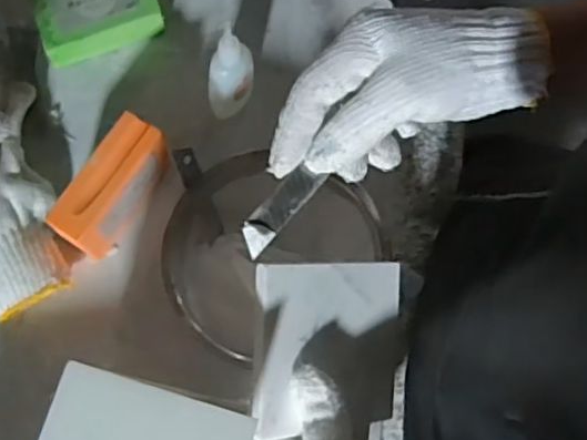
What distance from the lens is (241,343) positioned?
1.366ft

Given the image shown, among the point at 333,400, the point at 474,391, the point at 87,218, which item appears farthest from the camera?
the point at 87,218

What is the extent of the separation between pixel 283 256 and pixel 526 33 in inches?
8.12

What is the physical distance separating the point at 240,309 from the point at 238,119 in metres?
0.160

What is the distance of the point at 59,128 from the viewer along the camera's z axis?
479 mm

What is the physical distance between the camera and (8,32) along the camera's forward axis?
0.498 meters

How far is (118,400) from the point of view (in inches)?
12.22

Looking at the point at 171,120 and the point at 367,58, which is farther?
the point at 171,120

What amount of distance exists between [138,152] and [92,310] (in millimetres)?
118

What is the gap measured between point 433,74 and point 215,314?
202 mm

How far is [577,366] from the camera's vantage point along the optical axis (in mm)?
206

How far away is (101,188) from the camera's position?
0.413m

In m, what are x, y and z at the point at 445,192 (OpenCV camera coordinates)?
(0.115, -0.021, 0.507)

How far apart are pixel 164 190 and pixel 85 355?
132mm

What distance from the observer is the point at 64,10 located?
0.474 meters

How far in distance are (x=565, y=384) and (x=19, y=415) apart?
0.358 metres

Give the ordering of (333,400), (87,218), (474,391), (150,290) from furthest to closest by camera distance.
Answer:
(150,290) > (87,218) > (333,400) > (474,391)

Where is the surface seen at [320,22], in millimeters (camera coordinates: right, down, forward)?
(20, -158, 526)

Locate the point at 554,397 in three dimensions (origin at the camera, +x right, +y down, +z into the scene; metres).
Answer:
(0.084, 0.058, 0.216)

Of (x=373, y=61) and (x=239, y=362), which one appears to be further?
(x=239, y=362)

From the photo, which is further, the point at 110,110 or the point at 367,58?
the point at 110,110

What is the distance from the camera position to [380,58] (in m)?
0.344

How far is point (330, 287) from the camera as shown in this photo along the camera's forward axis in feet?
1.256
